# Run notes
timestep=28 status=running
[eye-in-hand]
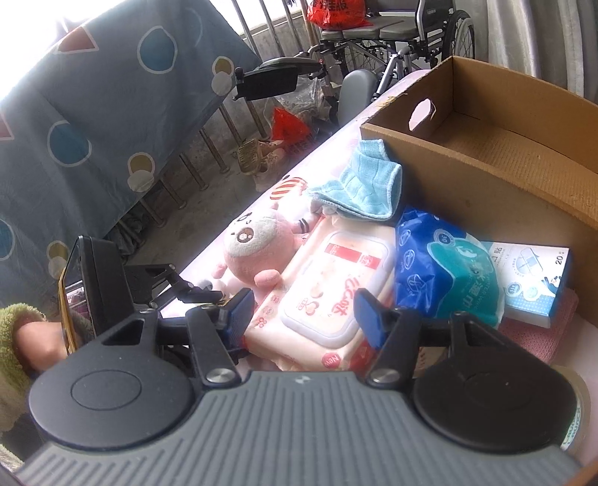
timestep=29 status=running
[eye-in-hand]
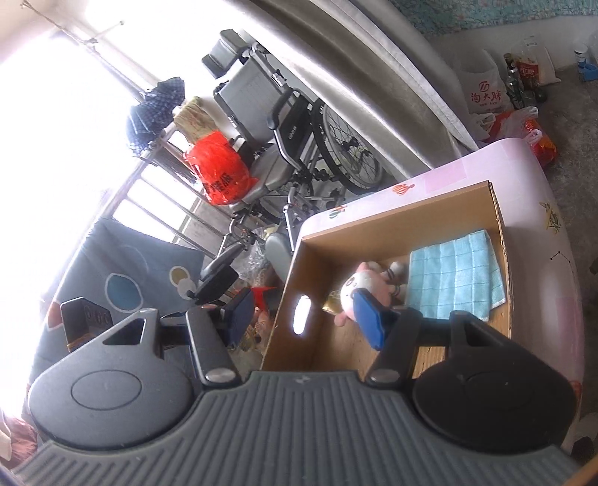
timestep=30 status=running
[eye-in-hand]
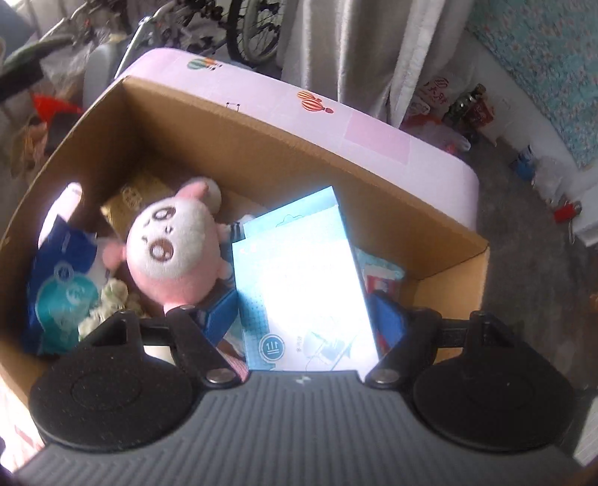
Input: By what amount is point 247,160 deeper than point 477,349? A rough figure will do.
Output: Roughly 19 cm
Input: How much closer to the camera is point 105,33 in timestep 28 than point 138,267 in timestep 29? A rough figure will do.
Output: 57 cm
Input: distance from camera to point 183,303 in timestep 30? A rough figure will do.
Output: Roughly 21 cm
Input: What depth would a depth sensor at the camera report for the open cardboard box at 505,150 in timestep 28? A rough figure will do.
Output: Roughly 35 cm
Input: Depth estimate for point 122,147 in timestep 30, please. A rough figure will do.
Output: Roughly 25 cm
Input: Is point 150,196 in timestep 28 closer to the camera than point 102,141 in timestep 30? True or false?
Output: False
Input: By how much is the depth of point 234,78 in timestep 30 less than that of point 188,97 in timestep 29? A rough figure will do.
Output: 137 cm
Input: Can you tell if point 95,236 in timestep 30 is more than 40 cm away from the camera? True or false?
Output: False
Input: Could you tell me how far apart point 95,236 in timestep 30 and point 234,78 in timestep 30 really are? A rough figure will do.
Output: Roughly 30 cm
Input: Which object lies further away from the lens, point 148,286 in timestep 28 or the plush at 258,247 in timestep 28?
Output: The plush at 258,247 in timestep 28
